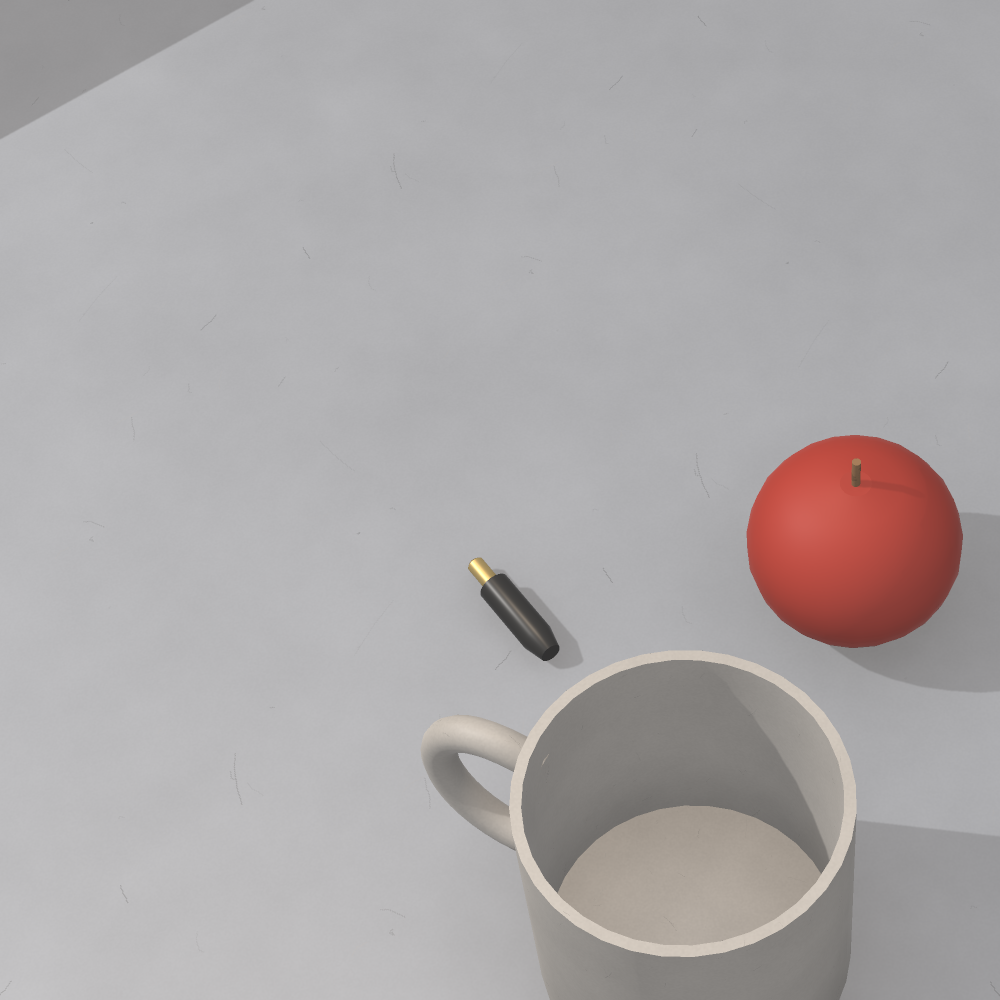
Question: Do you think pixel (729, 941) or the mug @ (672, 831) is closer to the camera?
Options: pixel (729, 941) | the mug @ (672, 831)
Answer: pixel (729, 941)

Question: i need the depth for the plug @ (515, 611)
Options: 115 cm | 70 cm | 43 cm
Answer: 70 cm

Question: Would you say pixel (849, 849) or pixel (654, 803) is farther from the camera?
Options: pixel (849, 849) | pixel (654, 803)
Answer: pixel (654, 803)

